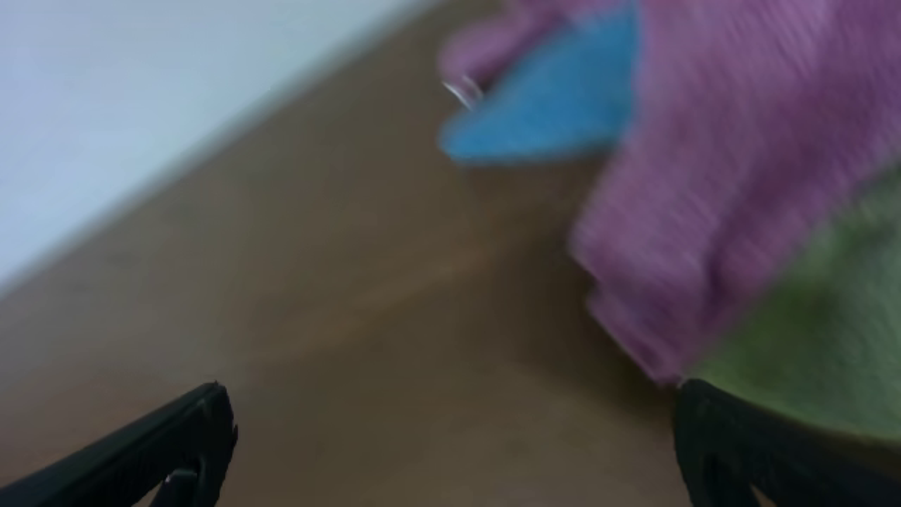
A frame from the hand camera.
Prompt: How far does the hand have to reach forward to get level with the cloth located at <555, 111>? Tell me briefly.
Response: About 9.1 in.

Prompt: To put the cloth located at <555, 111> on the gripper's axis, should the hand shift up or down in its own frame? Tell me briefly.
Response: Move the gripper up.

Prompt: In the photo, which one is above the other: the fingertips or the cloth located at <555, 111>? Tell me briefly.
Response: The cloth located at <555, 111> appears above the fingertips in the photo.

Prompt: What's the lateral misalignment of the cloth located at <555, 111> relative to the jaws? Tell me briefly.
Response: Something like 2.7 in right.

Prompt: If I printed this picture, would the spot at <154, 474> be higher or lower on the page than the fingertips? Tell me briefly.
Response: The spot at <154, 474> is lower in the picture.

